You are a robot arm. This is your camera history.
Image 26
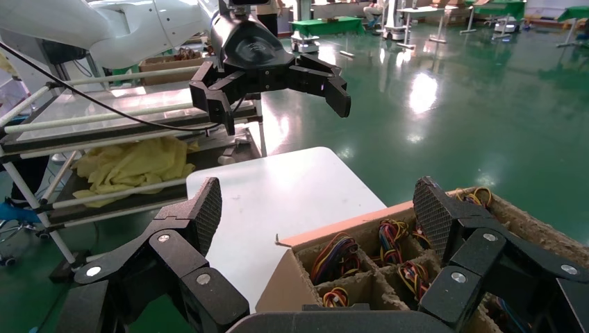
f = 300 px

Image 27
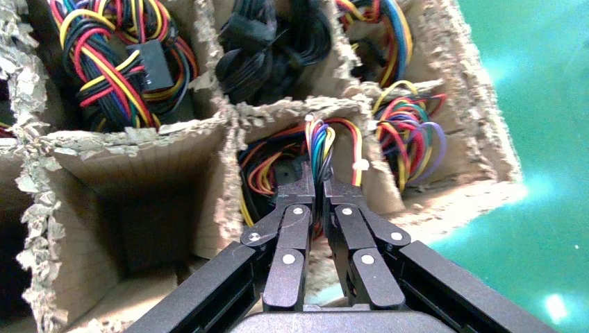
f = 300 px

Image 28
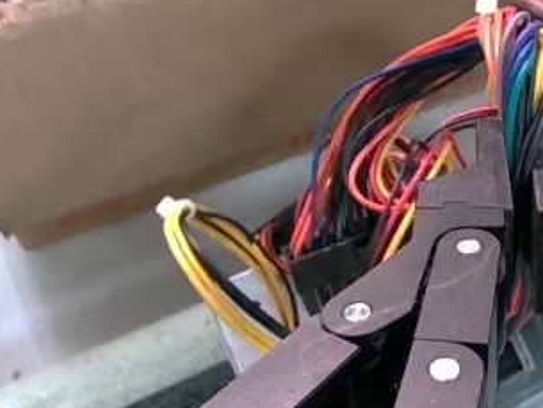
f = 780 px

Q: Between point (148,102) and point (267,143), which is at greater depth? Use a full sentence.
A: Comparing point (148,102) with point (267,143), the object at greater depth is point (267,143).
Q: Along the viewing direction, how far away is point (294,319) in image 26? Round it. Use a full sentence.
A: From the lens, point (294,319) in image 26 is about 6 centimetres away.
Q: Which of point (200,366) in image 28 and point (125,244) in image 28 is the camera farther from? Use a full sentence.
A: When point (200,366) in image 28 and point (125,244) in image 28 are compared by camera distance, the farther is point (125,244) in image 28.
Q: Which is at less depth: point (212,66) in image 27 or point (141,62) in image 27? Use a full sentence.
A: The nearer to the camera, of point (212,66) in image 27 and point (141,62) in image 27, is point (141,62) in image 27.
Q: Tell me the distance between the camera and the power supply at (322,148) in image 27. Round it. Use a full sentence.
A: Looking through the camera, the power supply at (322,148) in image 27 is about 15 centimetres away.
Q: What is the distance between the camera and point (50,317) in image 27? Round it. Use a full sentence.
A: Measured from the camera, point (50,317) in image 27 is 12 centimetres away.
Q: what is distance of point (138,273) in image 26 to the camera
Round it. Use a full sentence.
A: The picture puts point (138,273) in image 26 at a depth of 9 centimetres.
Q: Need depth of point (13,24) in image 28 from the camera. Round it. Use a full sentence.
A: Point (13,24) in image 28 appears at a camera distance of 27 centimetres.
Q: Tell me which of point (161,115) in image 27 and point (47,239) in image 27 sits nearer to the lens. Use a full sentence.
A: Comparing point (161,115) in image 27 and point (47,239) in image 27, the smaller distance from the camera belongs to point (47,239) in image 27.
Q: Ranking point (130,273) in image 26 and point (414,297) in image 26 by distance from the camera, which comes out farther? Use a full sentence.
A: Between point (130,273) in image 26 and point (414,297) in image 26, the more distant from the lens is point (414,297) in image 26.
